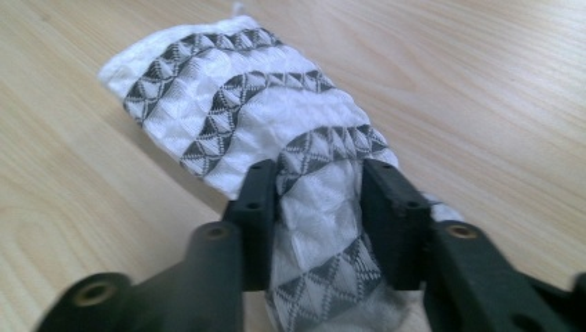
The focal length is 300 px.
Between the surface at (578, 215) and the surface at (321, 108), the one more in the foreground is the surface at (321, 108).
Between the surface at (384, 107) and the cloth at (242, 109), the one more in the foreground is the cloth at (242, 109).
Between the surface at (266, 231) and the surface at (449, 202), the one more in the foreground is the surface at (266, 231).
